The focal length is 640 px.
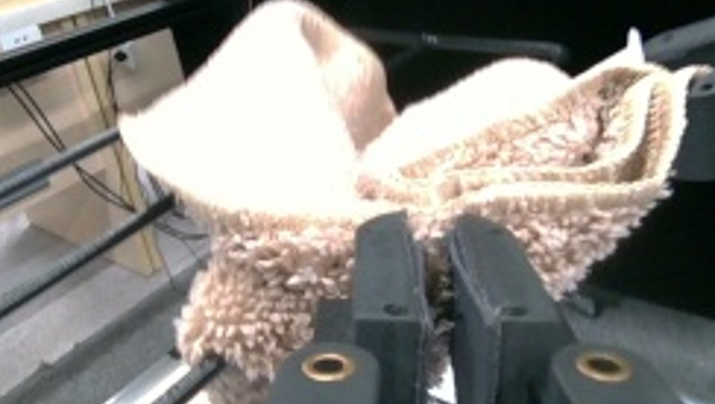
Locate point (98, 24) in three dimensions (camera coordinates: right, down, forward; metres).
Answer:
(-0.417, -0.285, 1.031)

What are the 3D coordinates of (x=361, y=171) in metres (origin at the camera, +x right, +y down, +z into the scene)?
(0.001, -0.005, 0.107)

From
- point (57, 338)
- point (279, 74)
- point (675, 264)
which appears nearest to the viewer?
point (279, 74)

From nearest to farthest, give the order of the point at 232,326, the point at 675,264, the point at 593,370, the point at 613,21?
the point at 593,370 → the point at 232,326 → the point at 613,21 → the point at 675,264

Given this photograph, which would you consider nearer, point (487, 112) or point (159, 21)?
point (487, 112)

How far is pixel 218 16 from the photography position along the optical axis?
124.7 centimetres

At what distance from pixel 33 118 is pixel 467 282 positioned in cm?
138.9

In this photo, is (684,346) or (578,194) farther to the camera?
(684,346)

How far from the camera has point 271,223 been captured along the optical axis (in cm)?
9.6

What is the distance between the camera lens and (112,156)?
1427mm

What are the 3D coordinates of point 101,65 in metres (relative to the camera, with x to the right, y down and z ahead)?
(-0.542, -0.288, 1.355)

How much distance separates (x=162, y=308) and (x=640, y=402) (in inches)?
60.22

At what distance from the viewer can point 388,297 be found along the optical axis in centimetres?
7.8

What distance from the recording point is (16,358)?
1.388 meters

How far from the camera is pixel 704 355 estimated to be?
118.0cm

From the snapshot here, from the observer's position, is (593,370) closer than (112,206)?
Yes

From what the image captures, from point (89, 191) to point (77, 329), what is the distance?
332 mm

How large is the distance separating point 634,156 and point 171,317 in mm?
1450

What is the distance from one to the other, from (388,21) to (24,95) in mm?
732

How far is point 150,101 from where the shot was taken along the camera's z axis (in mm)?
1479

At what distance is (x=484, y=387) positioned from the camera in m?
0.075

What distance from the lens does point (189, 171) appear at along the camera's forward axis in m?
0.099

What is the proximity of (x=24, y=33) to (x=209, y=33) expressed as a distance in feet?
1.129
